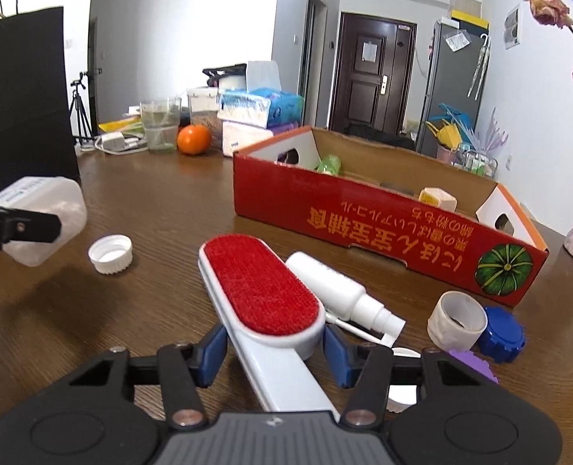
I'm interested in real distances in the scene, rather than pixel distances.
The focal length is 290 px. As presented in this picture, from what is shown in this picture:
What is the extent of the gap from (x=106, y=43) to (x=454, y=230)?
4.602 metres

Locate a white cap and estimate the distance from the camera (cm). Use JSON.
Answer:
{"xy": [110, 253], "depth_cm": 22.8}

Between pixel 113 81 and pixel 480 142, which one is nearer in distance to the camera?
pixel 480 142

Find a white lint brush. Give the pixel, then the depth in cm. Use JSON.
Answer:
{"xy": [263, 289], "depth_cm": 15.2}

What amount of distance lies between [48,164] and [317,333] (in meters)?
0.485

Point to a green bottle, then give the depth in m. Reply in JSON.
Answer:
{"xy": [330, 164], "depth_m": 0.423}

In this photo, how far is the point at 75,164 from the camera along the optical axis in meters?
0.404

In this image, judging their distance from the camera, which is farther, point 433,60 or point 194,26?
point 194,26

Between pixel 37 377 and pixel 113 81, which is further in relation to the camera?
pixel 113 81

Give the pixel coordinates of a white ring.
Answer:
(457, 320)

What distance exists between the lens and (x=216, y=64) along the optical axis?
2.602m

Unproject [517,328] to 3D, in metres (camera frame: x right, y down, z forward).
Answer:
(0.196, 0.074, 0.181)

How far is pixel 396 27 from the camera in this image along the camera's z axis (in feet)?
11.311

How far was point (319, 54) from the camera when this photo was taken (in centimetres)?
354.3

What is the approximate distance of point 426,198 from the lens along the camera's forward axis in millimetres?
378

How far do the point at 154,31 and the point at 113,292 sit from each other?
12.169 ft

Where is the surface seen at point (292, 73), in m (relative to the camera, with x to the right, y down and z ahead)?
(0.082, -1.798, 2.985)

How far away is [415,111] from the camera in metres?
3.967

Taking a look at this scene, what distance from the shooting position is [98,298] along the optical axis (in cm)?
19.5

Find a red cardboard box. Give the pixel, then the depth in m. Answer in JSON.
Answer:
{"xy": [354, 221], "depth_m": 0.268}

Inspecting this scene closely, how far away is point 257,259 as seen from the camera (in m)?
0.179

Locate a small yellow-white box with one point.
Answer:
(437, 200)

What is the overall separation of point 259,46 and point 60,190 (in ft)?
9.280
